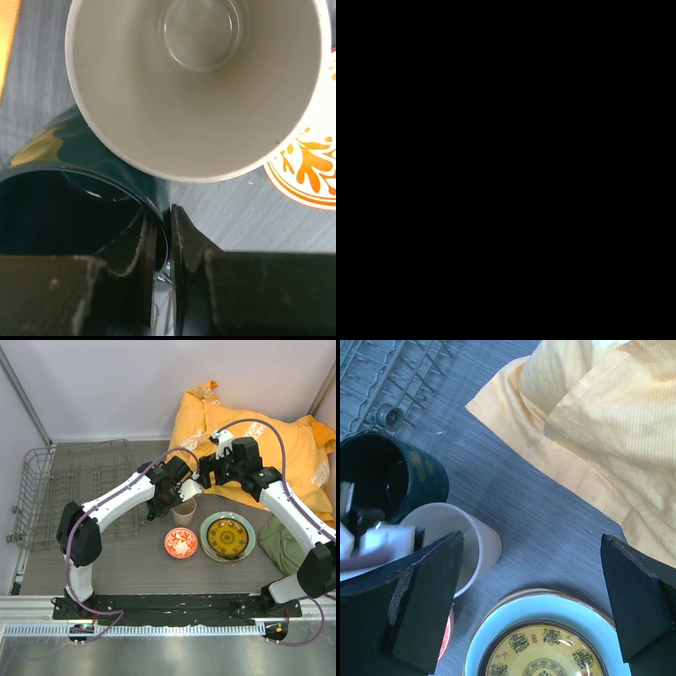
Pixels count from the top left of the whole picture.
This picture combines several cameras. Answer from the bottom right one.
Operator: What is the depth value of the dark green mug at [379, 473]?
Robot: 11.7 inches
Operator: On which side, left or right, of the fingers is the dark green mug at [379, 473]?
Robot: left
